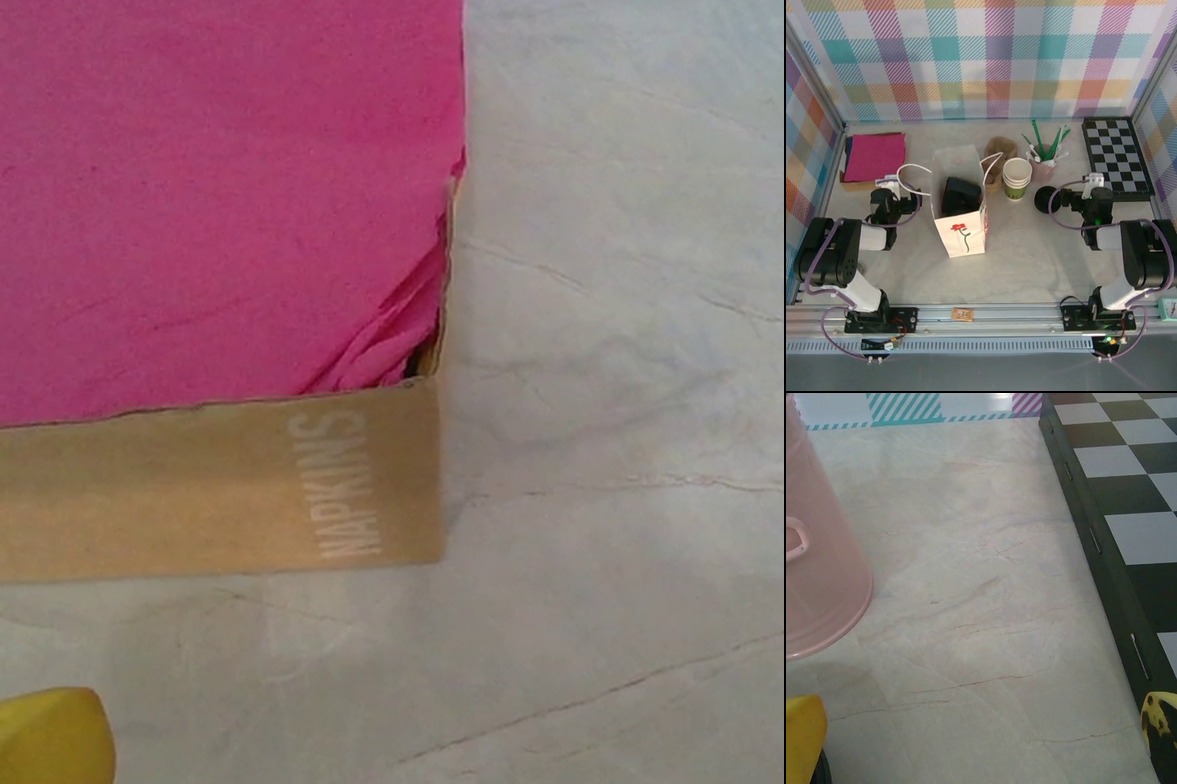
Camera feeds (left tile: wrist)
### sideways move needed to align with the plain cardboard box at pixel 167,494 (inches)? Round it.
It's 2in left.

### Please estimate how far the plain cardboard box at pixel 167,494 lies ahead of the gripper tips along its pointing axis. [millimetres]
It's 47mm.

